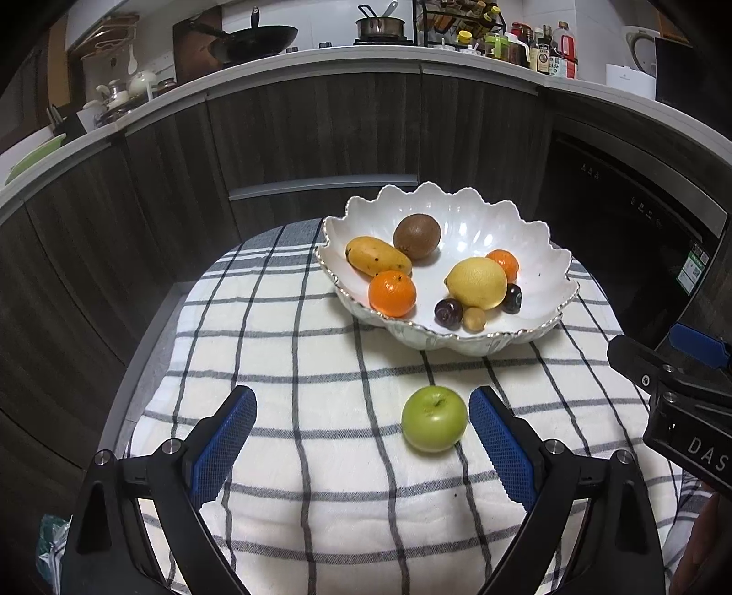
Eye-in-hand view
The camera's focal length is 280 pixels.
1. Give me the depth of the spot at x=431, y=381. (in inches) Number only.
9.4
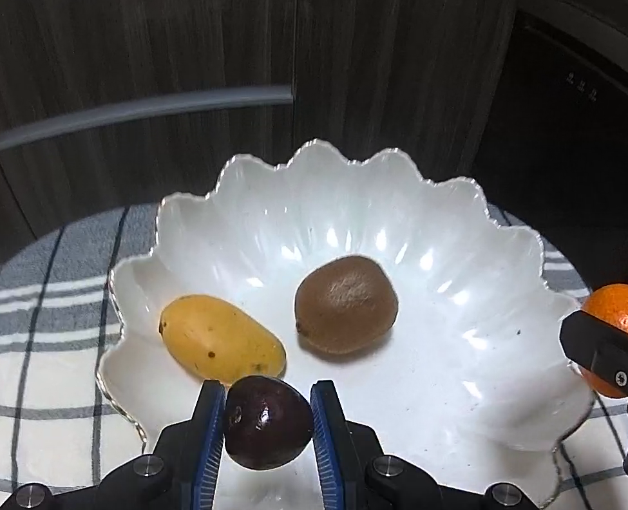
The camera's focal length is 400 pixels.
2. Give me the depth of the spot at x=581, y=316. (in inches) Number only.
4.9
